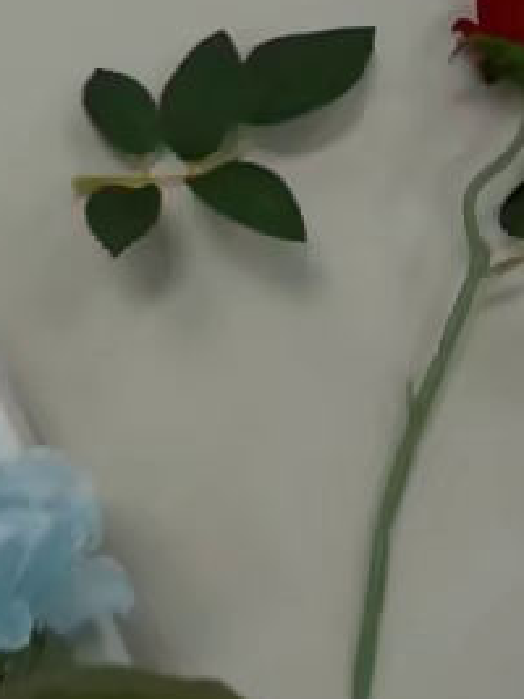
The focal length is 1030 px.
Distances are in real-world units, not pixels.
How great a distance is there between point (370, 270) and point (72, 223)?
118mm

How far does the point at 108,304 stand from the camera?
391 mm

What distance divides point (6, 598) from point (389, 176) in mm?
237

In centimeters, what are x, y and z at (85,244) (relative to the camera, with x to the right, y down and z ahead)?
(-6.9, -4.1, 39.7)

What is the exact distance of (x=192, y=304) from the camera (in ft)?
1.297

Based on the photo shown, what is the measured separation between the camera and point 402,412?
0.393 meters

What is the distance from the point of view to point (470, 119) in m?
0.436

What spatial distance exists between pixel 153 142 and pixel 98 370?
3.71 inches

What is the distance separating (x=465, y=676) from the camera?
0.366 meters

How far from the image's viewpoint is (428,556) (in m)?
0.378

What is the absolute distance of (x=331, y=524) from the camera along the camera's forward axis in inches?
14.81

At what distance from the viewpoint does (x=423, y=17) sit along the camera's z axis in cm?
44.8

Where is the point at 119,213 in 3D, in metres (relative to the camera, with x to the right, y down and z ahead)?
(-0.052, -0.049, 0.373)

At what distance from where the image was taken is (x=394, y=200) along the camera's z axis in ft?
1.379

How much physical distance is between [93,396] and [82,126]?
0.368ft

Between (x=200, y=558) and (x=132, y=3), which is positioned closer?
(x=200, y=558)

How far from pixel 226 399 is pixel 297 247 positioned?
0.068 meters

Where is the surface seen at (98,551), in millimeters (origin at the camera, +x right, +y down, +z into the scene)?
(-59, 72, 362)
